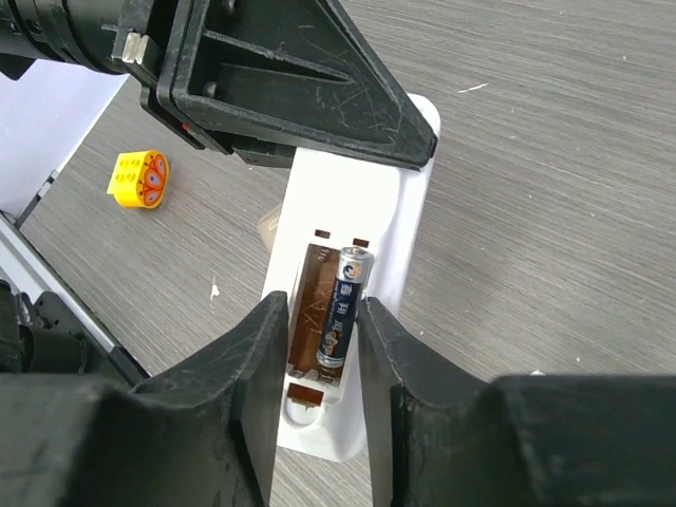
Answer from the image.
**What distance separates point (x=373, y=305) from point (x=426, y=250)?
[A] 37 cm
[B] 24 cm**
[B]

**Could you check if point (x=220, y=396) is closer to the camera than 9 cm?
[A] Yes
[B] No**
[A]

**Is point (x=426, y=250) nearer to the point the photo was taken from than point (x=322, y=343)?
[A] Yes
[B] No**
[B]

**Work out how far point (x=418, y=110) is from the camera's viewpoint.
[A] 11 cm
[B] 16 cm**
[B]

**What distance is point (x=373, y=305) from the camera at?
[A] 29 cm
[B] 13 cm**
[B]

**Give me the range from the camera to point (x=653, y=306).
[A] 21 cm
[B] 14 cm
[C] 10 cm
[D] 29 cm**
[D]

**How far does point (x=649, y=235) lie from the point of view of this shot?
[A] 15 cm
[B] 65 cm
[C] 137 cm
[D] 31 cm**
[D]

